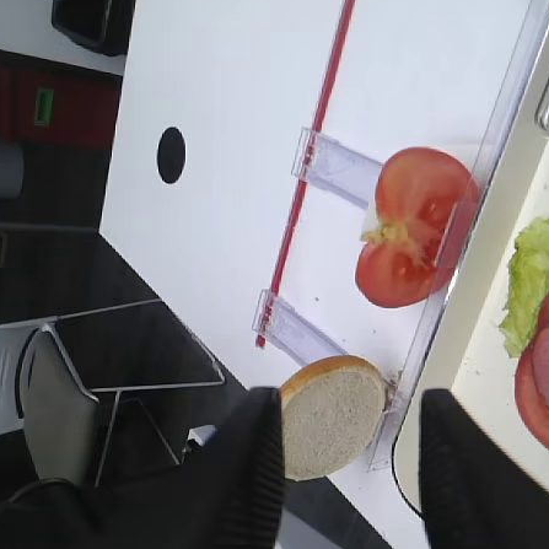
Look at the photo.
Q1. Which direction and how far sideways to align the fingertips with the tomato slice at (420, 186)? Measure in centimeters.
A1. Taken left-right from the claw, the tomato slice at (420, 186) is located 3.9cm to the right.

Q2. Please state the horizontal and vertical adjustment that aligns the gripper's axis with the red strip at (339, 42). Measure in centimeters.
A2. The sideways and vertical offset from the gripper's axis to the red strip at (339, 42) is 0.7cm to the left and 6.6cm up.

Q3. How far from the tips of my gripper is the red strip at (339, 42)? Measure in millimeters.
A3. The red strip at (339, 42) lies roughly 374mm from the fingertips.

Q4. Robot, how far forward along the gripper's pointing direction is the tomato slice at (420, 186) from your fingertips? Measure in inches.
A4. In the gripper's forward direction, the gap from the tips to the tomato slice at (420, 186) measures 8.7in.

